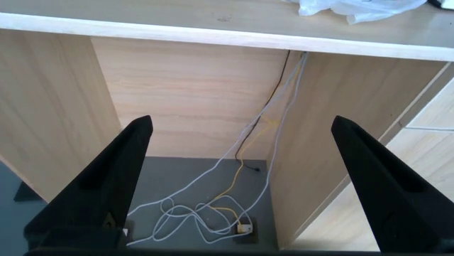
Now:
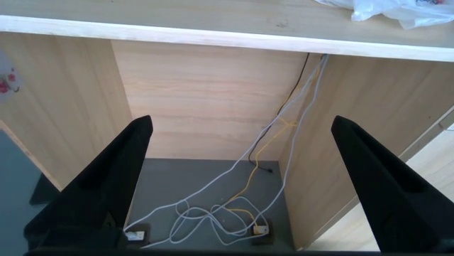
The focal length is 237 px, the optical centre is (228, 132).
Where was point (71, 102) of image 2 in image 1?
[42, 97]
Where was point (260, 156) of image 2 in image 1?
[244, 155]
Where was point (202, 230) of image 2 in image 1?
[186, 228]
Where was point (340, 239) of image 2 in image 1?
[321, 238]
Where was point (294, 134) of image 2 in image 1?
[279, 133]
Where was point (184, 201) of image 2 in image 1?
[169, 199]
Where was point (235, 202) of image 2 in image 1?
[220, 200]
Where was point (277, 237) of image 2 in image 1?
[260, 236]
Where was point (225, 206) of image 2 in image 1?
[210, 204]
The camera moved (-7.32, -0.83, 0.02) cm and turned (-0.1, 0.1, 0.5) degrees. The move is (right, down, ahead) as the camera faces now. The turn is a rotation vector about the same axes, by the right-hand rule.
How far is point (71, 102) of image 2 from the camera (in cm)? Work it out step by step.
Match in image 1: (42, 97)
Lens distortion: small
Corrected for the turn = (42, 97) rotated by (0.1, -0.1, -0.5) degrees = (41, 98)
Disparity in x = 41 - 71 = -30 px
Pixels from centre = 41 - 228 = -187 px
Depth = (focal length * move right - pixels from centre * move ahead) / disparity = (237 * (-7.32) - (-187) * 0.02) / (-30) = (-1734.84 - (-3.74)) / (-30) = -1731.1 / (-30) = 57.7 cm
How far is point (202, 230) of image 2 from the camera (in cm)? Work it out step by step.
Match in image 1: (186, 228)
Lens distortion: small
Corrected for the turn = (186, 228) rotated by (0.1, -0.1, -0.5) degrees = (186, 228)
Disparity in x = 186 - 202 = -16 px
Pixels from centre = 186 - 228 = -42 px
Depth = (focal length * move right - pixels from centre * move ahead) / disparity = (237 * (-7.32) - (-42) * 0.02) / (-16) = (-1734.84 - (-0.84)) / (-16) = -1734 / (-16) = 108.4 cm
